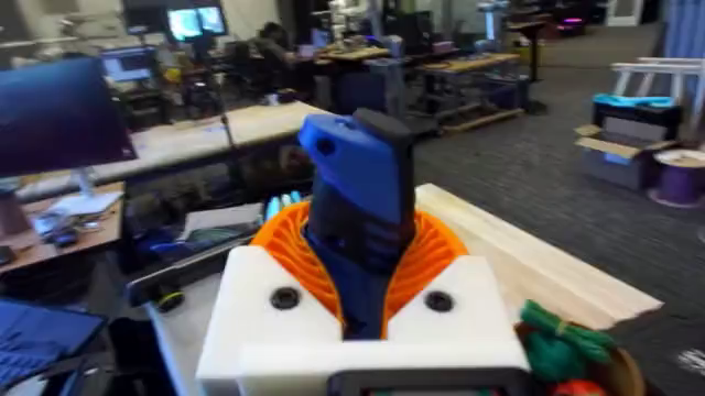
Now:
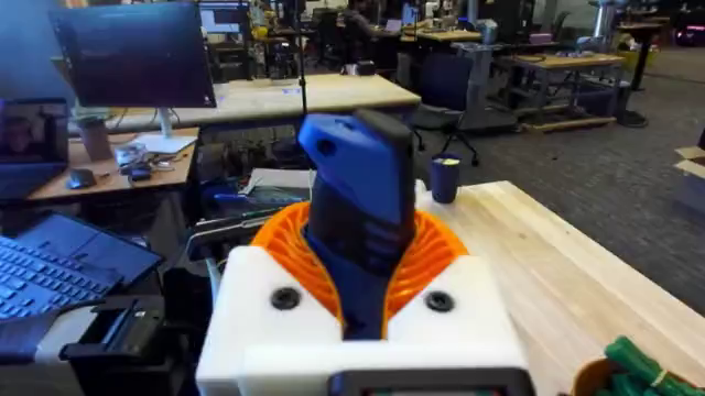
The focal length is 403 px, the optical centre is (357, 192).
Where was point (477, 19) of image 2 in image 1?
[383, 36]
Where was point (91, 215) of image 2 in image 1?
[18, 292]
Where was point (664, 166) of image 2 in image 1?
[569, 145]
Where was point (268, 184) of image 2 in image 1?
[206, 226]
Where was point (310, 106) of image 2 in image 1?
[237, 141]
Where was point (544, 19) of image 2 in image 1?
[444, 28]
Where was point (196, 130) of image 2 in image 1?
[120, 184]
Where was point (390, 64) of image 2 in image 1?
[309, 89]
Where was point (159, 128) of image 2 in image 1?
[78, 188]
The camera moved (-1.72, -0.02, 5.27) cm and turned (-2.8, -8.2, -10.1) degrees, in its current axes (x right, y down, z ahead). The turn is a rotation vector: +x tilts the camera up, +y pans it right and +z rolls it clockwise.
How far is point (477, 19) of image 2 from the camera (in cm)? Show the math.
Same point in image 1: (383, 36)
Lens distortion: small
With the camera's turn undone = (383, 36) rotated by (2.8, 8.2, 10.1) degrees = (473, 21)
Disparity in x = 473 - 477 = -4 px, too small to triangulate
Estimated depth ≈ 456.5 cm
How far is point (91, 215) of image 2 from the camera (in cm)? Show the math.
Same point in image 1: (18, 292)
Lens distortion: small
With the camera's turn undone = (18, 292) rotated by (2.8, 8.2, 10.1) degrees = (99, 213)
Disparity in x = 99 - 91 = 8 px, too small to triangulate
Estimated depth ≈ 125.6 cm
